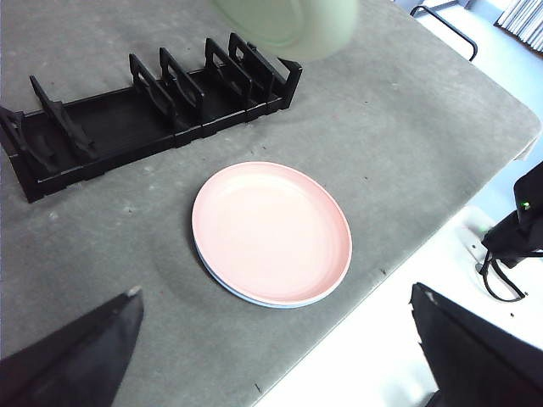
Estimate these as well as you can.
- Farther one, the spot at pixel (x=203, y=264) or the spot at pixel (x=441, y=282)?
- the spot at pixel (x=441, y=282)
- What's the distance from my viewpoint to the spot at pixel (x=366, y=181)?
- around 0.600 m
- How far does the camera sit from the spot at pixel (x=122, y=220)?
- around 0.455 m
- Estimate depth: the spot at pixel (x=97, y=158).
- around 0.466 m
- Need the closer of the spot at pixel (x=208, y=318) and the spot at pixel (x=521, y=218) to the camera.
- the spot at pixel (x=208, y=318)
